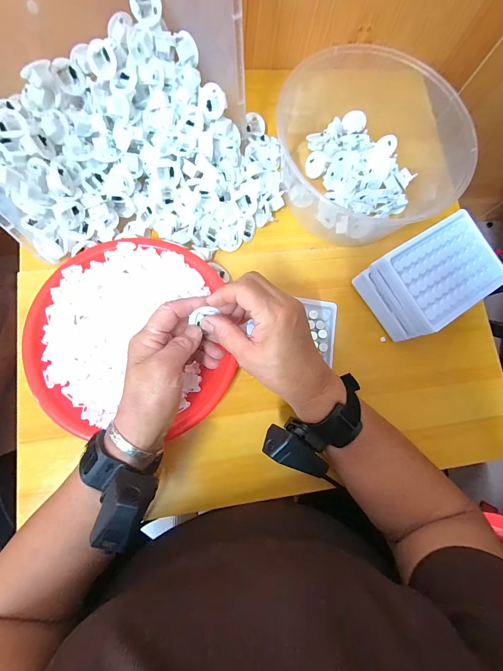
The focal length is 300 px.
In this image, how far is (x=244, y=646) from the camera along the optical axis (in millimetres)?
185

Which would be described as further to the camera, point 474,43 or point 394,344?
point 474,43

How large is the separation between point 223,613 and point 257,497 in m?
0.147

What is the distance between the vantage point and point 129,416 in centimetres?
25.5

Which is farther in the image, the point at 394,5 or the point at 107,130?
the point at 394,5

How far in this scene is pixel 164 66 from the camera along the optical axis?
0.348m

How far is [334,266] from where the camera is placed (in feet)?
1.326

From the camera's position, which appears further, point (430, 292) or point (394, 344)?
point (394, 344)

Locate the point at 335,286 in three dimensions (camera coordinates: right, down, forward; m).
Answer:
(0.112, -0.065, 0.405)

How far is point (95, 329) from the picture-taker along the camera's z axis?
35.0 cm

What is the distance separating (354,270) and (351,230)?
0.056 m

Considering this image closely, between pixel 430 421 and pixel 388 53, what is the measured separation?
0.436 meters

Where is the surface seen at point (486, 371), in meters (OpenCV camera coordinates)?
(0.294, 0.045, 0.380)

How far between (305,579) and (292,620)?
0.028 meters

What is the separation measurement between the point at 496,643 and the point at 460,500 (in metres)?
0.142

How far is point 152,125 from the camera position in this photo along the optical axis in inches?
14.53

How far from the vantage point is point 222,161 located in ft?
1.266

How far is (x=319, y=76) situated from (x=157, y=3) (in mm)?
233

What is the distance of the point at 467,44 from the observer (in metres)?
0.452

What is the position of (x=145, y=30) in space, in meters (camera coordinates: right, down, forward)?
(-0.120, -0.346, 0.345)

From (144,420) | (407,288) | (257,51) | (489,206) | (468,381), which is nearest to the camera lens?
(144,420)

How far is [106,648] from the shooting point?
7.54 inches

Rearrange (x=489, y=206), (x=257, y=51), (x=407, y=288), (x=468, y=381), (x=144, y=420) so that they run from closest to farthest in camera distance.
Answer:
(x=144, y=420) < (x=407, y=288) < (x=468, y=381) < (x=257, y=51) < (x=489, y=206)
